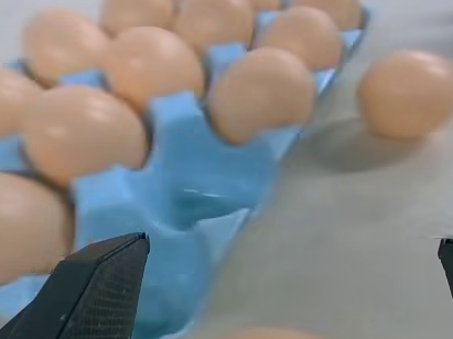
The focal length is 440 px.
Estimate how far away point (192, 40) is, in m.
0.20
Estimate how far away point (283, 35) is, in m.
0.20
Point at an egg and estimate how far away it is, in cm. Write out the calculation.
Position in the image: (410, 91)
Opposite edges: (410, 51), (410, 139)
Span in pixels = 139 - 51 = 88 px
True span ≈ 3.8 cm
Distance from the camera = focal length * true span / span in pixels = 440 * 3.8 / 88 = 19.0 cm
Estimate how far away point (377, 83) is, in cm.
19.0
